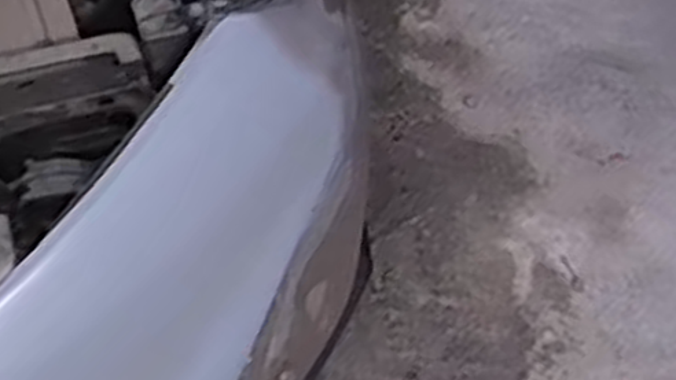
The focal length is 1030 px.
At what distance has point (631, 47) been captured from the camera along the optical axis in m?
1.735

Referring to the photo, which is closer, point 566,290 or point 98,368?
point 98,368

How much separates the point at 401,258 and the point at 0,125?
28.20 inches

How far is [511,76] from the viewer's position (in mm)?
1713

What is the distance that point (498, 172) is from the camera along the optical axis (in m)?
1.619

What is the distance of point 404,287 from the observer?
5.019 feet

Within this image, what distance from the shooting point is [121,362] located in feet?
2.907

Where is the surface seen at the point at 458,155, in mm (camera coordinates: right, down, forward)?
(192, -55, 1633)

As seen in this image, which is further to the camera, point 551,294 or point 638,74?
point 638,74

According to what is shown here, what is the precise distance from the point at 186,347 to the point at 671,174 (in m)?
0.971

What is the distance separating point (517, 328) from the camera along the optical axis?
150.8 centimetres

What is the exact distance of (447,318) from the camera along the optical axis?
1515 mm

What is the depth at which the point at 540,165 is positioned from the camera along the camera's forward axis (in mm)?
1626

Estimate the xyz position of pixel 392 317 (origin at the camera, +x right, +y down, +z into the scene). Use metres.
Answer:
(0.080, 0.186, 1.512)

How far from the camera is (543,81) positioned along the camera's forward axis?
1708 millimetres

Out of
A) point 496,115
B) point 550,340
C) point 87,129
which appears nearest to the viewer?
point 87,129

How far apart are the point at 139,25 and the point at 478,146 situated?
0.830 m

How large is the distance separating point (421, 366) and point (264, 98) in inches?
27.78

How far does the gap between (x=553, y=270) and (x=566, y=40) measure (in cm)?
44.4

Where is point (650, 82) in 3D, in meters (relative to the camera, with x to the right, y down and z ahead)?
(0.531, -0.182, 1.700)

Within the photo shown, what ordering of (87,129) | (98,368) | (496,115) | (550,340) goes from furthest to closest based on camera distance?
(496,115), (550,340), (87,129), (98,368)

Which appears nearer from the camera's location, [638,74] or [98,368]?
[98,368]

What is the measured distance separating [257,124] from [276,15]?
96 mm
